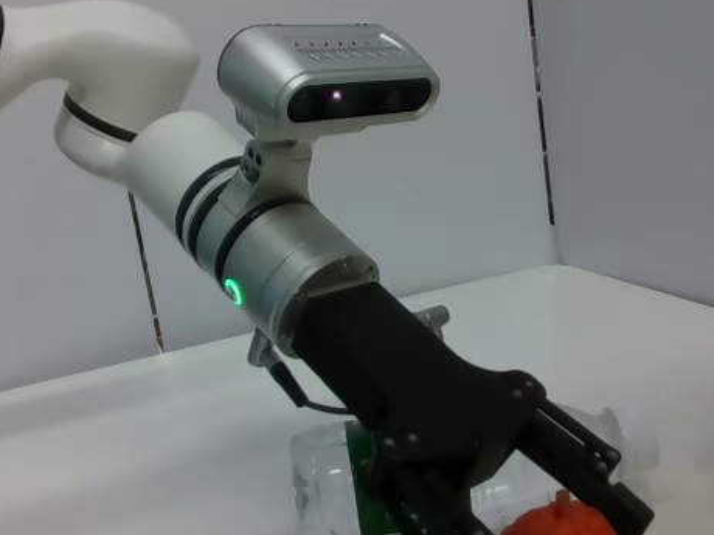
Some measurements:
Estimate the camera's range to the surface at <55, 357>.
85.3 cm
Between the surface at <27, 265> and the bottle at pixel <346, 493>, which is further from where the shot was taken?
the surface at <27, 265>
Which object, the surface at <165, 256> or the surface at <81, 416>, has more distance to the camera?
the surface at <165, 256>
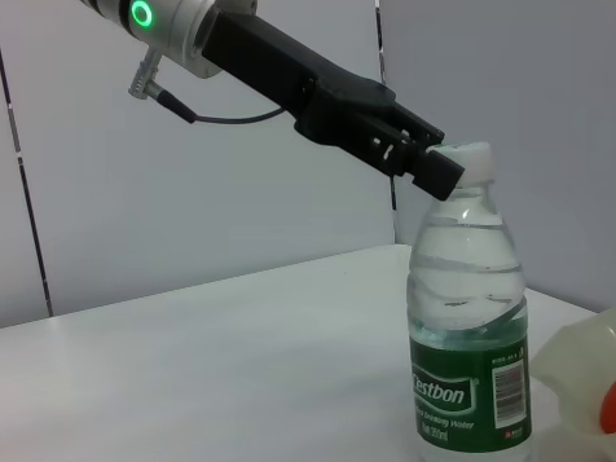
Estimate the camera's range to the bottle at pixel <467, 344>.
37.0 cm
Between the bench at pixel <158, 414> and the surface at <80, 316>, which is further from where the shot was taken?
the surface at <80, 316>
Which object, the surface at <553, 368> or the surface at <281, 263>, has more distance to the camera?
the surface at <281, 263>
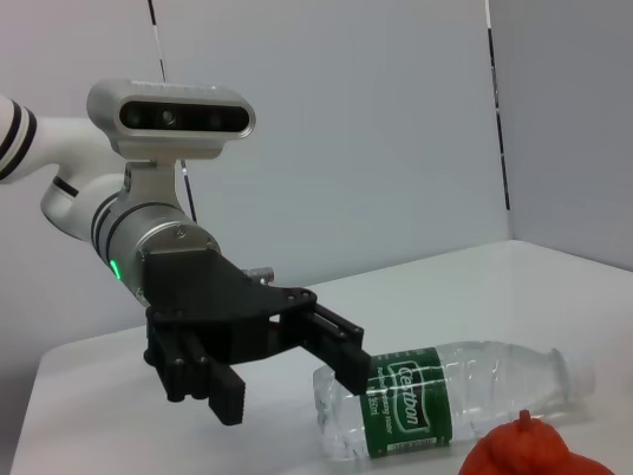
Estimate the camera's range to the bottle at pixel <448, 404>.
43.9 cm
Which object, the surface at <395, 19> or the surface at <630, 86>, has more distance to the camera?
the surface at <395, 19>
